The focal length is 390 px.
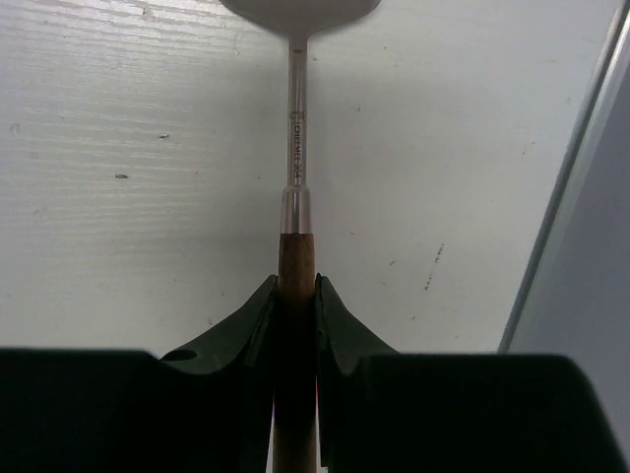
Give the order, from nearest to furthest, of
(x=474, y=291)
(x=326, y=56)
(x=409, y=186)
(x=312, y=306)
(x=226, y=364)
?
1. (x=226, y=364)
2. (x=312, y=306)
3. (x=326, y=56)
4. (x=409, y=186)
5. (x=474, y=291)

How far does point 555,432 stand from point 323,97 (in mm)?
136

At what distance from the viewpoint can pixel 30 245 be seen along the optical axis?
146mm

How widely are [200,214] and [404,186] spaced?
0.09 metres

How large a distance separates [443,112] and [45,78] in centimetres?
14.4

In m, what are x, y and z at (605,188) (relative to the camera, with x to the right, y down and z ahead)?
(0.151, -0.028, 0.198)

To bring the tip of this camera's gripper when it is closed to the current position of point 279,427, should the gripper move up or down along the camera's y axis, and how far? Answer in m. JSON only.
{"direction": "down", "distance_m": 0.036}

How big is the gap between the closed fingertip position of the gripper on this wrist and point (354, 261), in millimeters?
39

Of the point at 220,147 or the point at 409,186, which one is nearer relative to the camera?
the point at 220,147

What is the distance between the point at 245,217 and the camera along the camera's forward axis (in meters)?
0.16

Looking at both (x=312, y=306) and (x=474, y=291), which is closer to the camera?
(x=312, y=306)

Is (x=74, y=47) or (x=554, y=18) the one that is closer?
(x=74, y=47)

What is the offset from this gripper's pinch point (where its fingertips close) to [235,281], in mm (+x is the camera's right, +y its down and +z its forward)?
(-29, 1, 21)

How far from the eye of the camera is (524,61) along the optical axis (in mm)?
155

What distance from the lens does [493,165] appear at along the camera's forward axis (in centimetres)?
17.2

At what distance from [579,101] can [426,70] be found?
76mm

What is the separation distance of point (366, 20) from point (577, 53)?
9.3 cm

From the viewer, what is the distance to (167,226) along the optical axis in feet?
0.50

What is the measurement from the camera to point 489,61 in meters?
0.15

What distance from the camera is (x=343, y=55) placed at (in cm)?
14.0

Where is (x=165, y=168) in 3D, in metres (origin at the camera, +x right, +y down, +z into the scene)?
(-0.056, -0.028, 0.144)

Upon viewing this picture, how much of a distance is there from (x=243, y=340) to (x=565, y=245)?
0.19 metres

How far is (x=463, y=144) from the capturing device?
0.541 ft

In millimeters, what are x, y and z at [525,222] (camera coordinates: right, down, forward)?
(104, -10, 190)

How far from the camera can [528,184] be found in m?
0.18

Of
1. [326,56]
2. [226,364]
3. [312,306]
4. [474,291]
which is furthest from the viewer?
[474,291]

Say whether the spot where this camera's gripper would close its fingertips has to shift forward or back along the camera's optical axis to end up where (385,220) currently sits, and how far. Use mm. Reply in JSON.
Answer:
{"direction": "forward", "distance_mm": 23}
